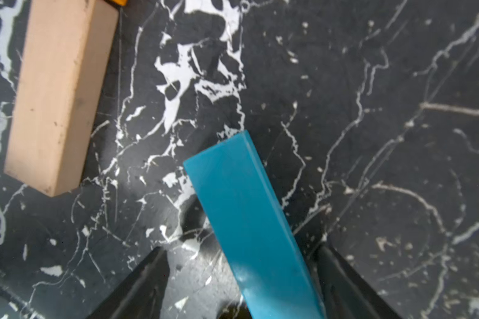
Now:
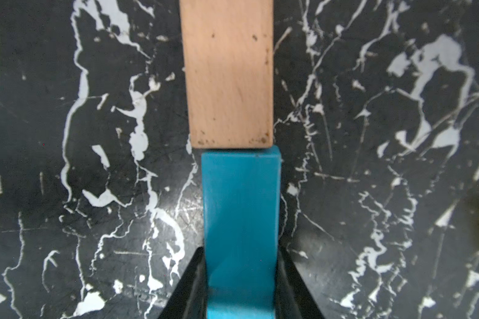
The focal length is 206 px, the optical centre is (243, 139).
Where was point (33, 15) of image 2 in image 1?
out of view
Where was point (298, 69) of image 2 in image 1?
[108, 150]
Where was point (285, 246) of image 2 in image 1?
[72, 269]
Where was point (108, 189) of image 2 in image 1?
out of view
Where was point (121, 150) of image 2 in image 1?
out of view
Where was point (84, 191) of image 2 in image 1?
out of view
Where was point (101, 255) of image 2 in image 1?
out of view
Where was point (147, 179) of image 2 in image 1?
out of view
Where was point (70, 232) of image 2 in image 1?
out of view
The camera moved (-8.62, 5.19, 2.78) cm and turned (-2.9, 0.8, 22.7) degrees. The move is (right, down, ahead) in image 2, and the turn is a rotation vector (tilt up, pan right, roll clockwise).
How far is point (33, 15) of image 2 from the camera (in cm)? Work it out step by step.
Same point in image 1: out of view, so can't triangulate
Estimated depth ≈ 8.2 cm
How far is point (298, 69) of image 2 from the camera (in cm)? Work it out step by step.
Same point in image 1: (108, 150)
Lens distortion: small
With the camera's turn undone = (108, 150) rotated by (2.9, -0.8, -22.7) degrees = (118, 192)
Disparity in x = 118 − 298 = -180 px
Pixels from centre = 118 − 243 = -125 px
Depth = (focal length × move right − pixels from centre × move ahead) / disparity = (206 × (-8.62) − (-125) × 2.78) / (-180) = (-1775.72 − (-347.5)) / (-180) = -1428.22 / (-180) = 7.9 cm
